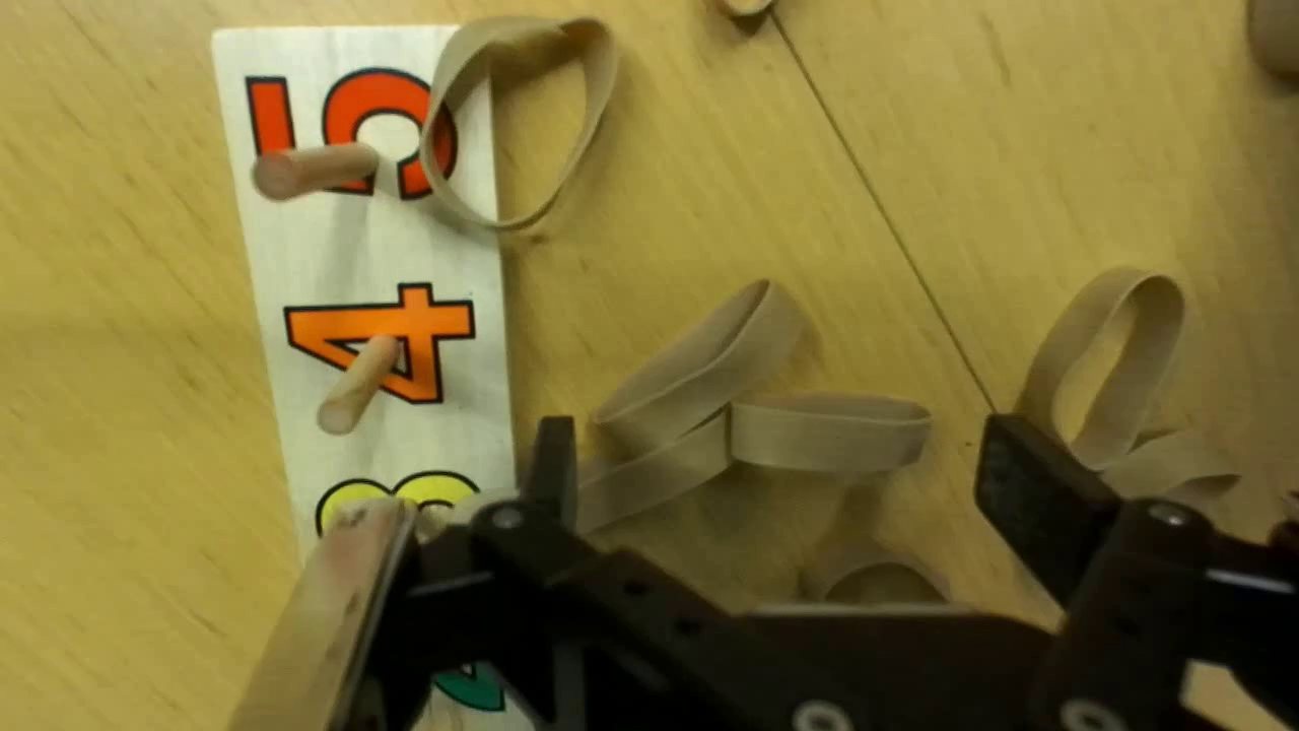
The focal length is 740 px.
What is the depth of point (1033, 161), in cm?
17.9
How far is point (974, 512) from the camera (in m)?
0.209
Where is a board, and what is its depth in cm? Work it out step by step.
Position in the image: (362, 270)
Edges: (255, 294), (497, 251)
Apparent span = √((497 - 255)² + (294 - 251)²) = 246 px
True span ≈ 5.3 cm
Depth = focal length · true span / apparent span = 740 · 5.3 / 246 = 15.9 cm
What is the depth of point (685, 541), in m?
0.203
